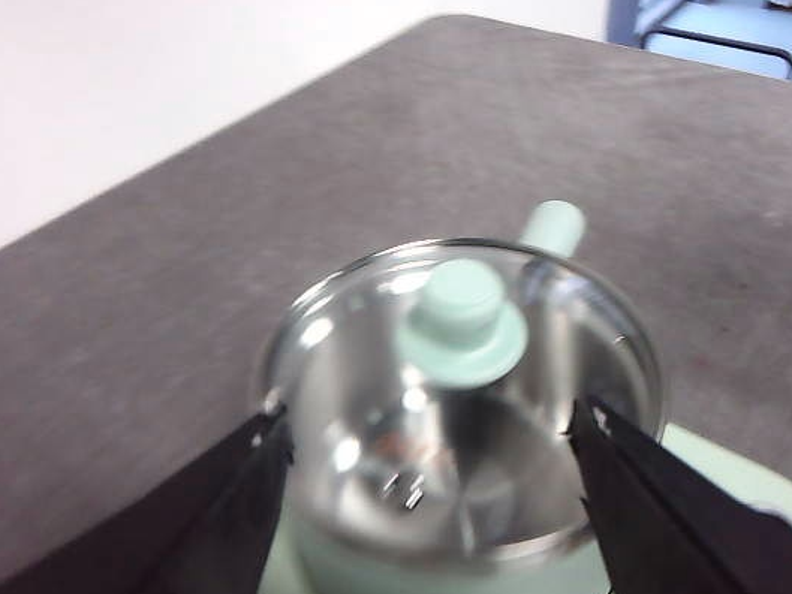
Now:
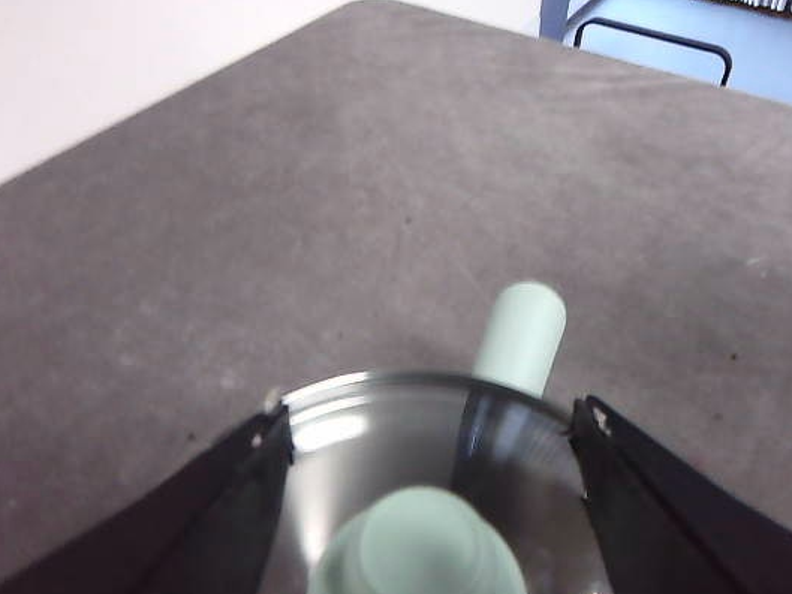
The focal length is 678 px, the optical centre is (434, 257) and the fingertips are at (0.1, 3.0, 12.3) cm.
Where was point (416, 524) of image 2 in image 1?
[465, 273]
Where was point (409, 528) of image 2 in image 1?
[461, 274]
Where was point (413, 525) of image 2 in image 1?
[463, 274]
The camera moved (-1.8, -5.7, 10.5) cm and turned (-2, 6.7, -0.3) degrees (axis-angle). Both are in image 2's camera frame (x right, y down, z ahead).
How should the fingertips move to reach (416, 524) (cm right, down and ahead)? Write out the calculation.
In image 1: (465, 273)
Lens distortion: small
Without the rotation = (465, 273) rotated by (2, -6.7, 0.3) degrees = (386, 249)
Shift in y = 249 - 524 = -275 px
Pixels from centre = 249 - 257 = -8 px
Depth = (focal length * move down - pixels from centre * move ahead) / shift = (678 * (-5.7) - (-8) * 10.5) / (-275) = (-3864.6 - (-84)) / (-275) = -3780.6 / (-275) = 13.7 cm
Right of the camera = (x - centre x) * depth / focal length = (416 - 434) * 13.7 / 678 = -0.4 cm
Down from the camera = (y - centre y) * depth / focal length = (524 - 257) * 13.7 / 678 = 5.4 cm
Offset = (right, down, depth) - fingertips = (-0.4, 5.4, 13.7) - (0.1, 3.0, 12.3) = (-0.5, 2.4, 1.4) cm
Would the fingertips close on that exact spot? no
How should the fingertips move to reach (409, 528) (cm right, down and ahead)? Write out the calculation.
In image 1: (461, 274)
Lens distortion: small
Without the rotation = (461, 274) rotated by (2, -6.7, 0.3) degrees = (382, 250)
Shift in y = 250 - 528 = -278 px
Pixels from centre = 250 - 257 = -7 px
Depth = (focal length * move down - pixels from centre * move ahead) / shift = (678 * (-5.7) - (-7) * 10.5) / (-278) = (-3864.6 - (-73.5)) / (-278) = -3791.1 / (-278) = 13.6 cm
Right of the camera = (x - centre x) * depth / focal length = (409 - 434) * 13.6 / 678 = -0.5 cm
Down from the camera = (y - centre y) * depth / focal length = (528 - 257) * 13.6 / 678 = 5.4 cm
Offset = (right, down, depth) - fingertips = (-0.5, 5.4, 13.6) - (0.1, 3.0, 12.3) = (-0.6, 2.4, 1.3) cm
Would the fingertips close on that exact spot? no
